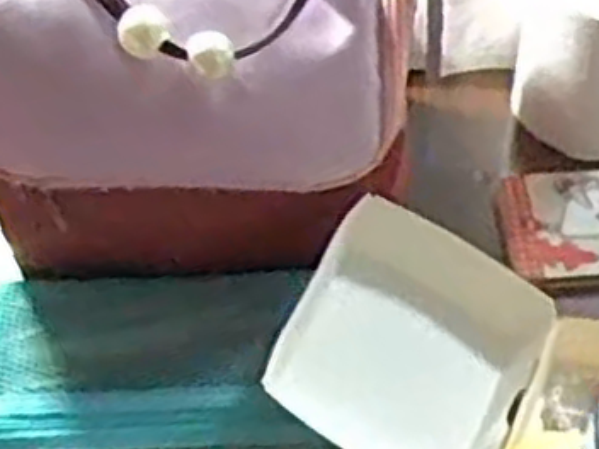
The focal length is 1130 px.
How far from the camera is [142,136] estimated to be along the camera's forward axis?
0.55 m

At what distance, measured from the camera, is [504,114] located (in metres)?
0.73

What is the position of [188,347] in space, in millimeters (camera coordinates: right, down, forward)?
(-60, 66, 613)

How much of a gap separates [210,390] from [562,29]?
31.3 centimetres

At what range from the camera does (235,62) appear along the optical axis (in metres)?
0.53

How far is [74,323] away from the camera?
0.63 metres

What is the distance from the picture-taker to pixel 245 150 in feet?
1.83

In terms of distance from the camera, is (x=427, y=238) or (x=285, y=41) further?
(x=427, y=238)

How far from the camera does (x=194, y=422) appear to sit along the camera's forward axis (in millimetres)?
591

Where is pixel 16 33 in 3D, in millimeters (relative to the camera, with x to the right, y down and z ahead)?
(-136, -92, 543)

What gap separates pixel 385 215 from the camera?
1.938 feet

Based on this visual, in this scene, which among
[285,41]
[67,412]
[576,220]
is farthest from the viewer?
[576,220]

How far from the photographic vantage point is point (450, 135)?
819mm

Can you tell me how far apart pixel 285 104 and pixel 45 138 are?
0.380ft

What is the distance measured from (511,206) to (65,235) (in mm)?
257

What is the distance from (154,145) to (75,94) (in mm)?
45

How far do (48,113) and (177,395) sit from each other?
16.5 centimetres

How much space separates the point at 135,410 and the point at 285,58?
20.0 centimetres

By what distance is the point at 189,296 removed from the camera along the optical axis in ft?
2.09

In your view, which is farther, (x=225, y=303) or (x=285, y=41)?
(x=225, y=303)

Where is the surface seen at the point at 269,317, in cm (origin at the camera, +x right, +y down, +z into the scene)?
(-1.6, 5.0, 61.3)

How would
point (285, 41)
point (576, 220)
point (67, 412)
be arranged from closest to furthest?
point (285, 41) < point (67, 412) < point (576, 220)
